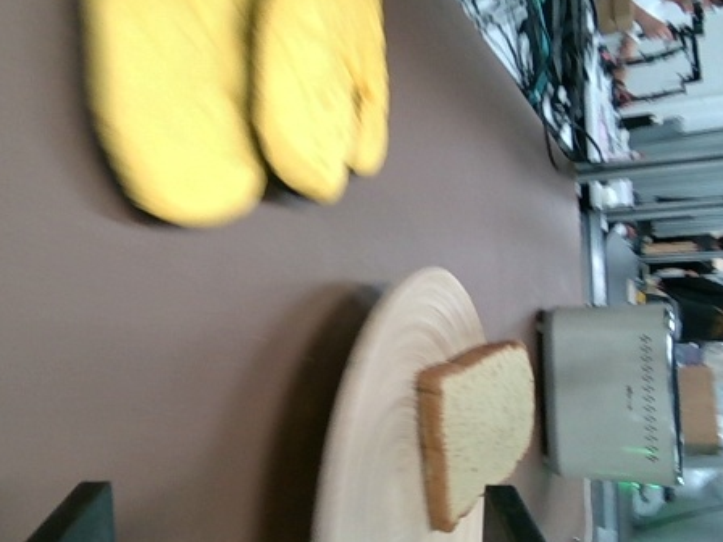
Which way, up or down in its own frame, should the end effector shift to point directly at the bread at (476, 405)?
For pointing at the bread at (476, 405), the required vertical shift in the end effector's frame is down.
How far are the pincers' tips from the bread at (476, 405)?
The distance from the fingertips to the bread at (476, 405) is 31.6 centimeters.
